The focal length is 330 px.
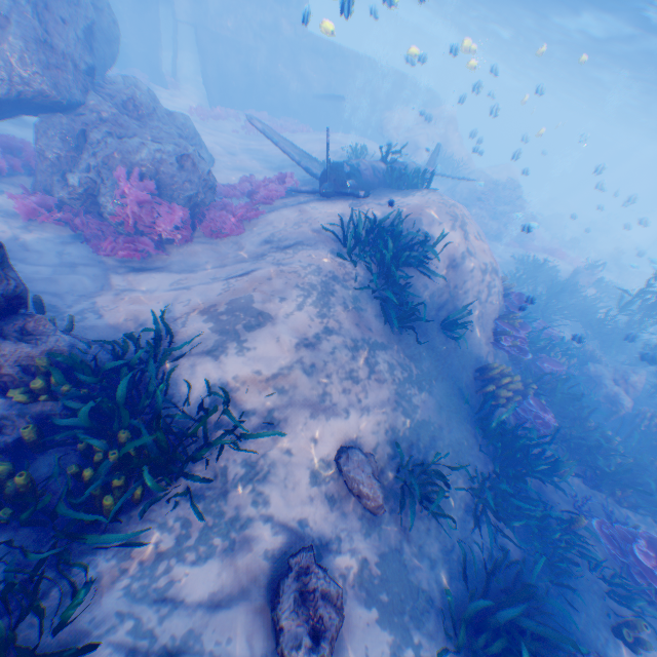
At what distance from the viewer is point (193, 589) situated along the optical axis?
4152 mm

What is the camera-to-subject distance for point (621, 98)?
33438 millimetres

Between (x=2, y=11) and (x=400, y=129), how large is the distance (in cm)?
2446

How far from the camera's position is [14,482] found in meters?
4.20

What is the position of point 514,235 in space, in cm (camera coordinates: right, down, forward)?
(1434, -715, 2528)

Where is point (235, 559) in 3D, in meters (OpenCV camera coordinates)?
(-1.30, 3.23, 4.58)

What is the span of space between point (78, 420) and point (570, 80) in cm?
5237

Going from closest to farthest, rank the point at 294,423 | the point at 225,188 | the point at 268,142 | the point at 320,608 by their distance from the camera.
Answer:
the point at 320,608
the point at 294,423
the point at 225,188
the point at 268,142

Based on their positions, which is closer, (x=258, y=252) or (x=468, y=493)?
(x=468, y=493)

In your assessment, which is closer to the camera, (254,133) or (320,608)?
(320,608)

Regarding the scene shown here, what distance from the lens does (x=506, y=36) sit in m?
31.5

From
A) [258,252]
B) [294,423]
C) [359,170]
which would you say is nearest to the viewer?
[294,423]

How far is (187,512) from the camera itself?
15.5ft

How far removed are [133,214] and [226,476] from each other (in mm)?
7094

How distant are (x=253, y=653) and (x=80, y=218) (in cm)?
997

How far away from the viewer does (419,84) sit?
31562 mm

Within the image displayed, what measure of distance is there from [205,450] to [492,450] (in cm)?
672

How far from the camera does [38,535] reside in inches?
159

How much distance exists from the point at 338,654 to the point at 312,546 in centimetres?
125

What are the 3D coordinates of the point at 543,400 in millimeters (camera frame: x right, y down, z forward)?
(6700, 2255, 10234)

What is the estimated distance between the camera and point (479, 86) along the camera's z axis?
1628cm

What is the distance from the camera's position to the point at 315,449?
5.76 metres

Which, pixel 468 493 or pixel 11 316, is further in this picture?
pixel 468 493
